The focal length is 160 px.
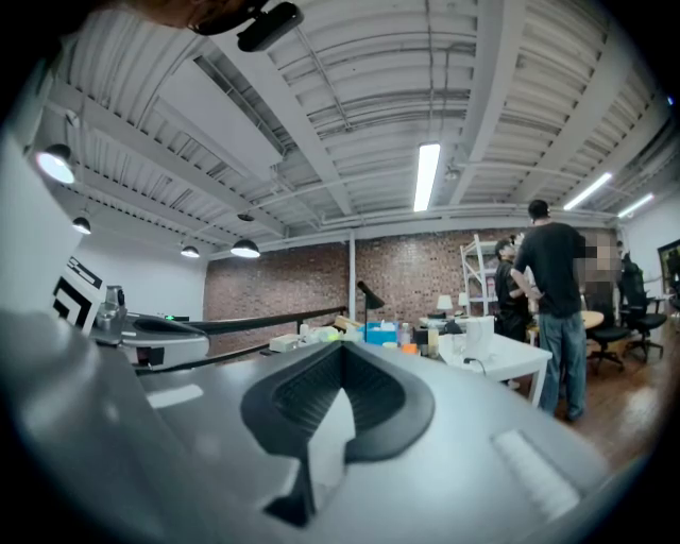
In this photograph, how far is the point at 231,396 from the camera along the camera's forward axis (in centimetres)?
4.6

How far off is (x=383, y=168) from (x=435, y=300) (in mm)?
2376

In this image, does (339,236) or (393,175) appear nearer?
(393,175)

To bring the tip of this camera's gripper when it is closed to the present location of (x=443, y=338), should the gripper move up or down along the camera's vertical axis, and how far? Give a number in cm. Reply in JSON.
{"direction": "down", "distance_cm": 50.1}

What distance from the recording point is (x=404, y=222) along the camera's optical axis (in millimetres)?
3057

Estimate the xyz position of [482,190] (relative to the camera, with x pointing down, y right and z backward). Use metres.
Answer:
(-1.374, 2.646, -2.258)

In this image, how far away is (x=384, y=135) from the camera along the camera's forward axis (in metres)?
1.586

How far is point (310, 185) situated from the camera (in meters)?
2.484

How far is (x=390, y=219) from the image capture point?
2.819 metres

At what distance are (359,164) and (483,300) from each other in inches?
104.26

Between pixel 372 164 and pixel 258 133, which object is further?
pixel 372 164

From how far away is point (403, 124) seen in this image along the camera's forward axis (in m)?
1.411

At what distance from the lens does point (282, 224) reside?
3.822 metres

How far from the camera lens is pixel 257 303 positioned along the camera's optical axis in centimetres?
385.7

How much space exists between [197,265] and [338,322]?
6.038 metres

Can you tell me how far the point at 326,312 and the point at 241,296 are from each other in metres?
3.221

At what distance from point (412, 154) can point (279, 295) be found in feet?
12.543

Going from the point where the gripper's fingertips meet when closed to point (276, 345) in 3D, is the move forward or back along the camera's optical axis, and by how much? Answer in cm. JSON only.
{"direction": "forward", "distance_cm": 91.4}

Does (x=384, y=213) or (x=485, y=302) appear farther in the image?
(x=384, y=213)

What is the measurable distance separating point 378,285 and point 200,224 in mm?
4612

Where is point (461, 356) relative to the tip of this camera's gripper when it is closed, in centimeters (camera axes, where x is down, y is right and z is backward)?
(44.1, 64.5, -55.6)

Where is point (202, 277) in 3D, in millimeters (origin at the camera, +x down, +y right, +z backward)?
(508, -5059, -4708)

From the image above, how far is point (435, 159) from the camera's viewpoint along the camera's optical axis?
1.245 metres

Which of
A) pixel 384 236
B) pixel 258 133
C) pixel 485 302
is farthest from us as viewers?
pixel 384 236

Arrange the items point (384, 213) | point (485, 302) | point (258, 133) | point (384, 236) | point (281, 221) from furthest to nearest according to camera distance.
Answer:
1. point (281, 221)
2. point (384, 236)
3. point (384, 213)
4. point (485, 302)
5. point (258, 133)

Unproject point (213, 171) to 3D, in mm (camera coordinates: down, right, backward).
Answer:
(-1459, -2034, -1905)

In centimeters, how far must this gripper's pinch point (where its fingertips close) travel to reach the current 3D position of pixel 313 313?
193.8
